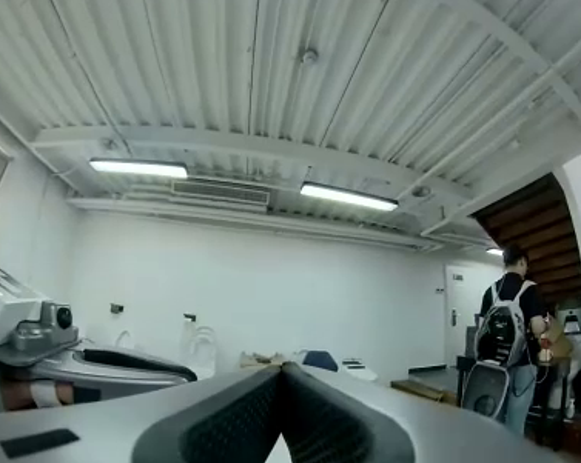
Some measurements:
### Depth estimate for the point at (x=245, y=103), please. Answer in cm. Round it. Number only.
182

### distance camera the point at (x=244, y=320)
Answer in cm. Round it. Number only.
307

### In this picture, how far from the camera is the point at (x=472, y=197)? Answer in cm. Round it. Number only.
252

